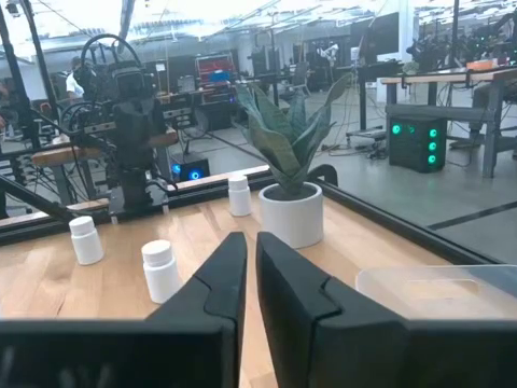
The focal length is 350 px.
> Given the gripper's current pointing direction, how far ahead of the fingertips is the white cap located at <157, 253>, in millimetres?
approximately 264 millimetres
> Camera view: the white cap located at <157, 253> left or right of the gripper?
left
